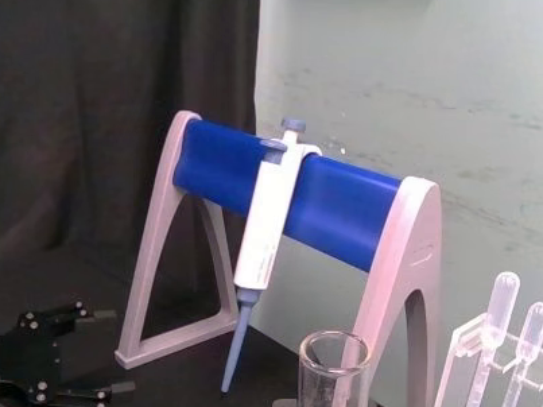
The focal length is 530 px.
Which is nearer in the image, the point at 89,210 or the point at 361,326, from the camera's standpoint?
the point at 361,326

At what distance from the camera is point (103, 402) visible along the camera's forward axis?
1.315 ft

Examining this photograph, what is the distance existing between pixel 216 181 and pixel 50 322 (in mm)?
190

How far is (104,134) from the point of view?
0.846 m

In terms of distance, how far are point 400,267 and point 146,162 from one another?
614 millimetres

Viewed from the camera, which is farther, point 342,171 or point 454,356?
point 342,171

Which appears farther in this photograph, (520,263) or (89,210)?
(89,210)

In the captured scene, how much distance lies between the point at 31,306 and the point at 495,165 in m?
0.640

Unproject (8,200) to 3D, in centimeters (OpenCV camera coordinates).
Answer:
(-38.8, -0.4, 79.3)

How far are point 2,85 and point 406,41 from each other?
1.864 ft

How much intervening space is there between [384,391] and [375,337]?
614 millimetres

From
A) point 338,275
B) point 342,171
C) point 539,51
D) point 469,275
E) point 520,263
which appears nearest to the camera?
point 342,171

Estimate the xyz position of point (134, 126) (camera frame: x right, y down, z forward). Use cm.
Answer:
(-21.7, -12.1, 85.8)

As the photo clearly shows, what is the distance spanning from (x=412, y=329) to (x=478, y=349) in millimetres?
88

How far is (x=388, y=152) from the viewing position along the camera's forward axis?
32.63 inches

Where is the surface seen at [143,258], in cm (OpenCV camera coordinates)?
(-13.6, 5.9, 56.5)

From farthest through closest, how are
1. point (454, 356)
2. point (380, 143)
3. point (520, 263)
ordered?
point (380, 143) → point (520, 263) → point (454, 356)

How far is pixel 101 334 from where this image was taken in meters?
0.630

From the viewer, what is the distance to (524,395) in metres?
0.731

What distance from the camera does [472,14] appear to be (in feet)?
2.326

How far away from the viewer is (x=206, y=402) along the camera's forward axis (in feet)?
1.769

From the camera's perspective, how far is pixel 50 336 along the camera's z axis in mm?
421

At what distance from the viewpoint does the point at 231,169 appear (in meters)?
0.489
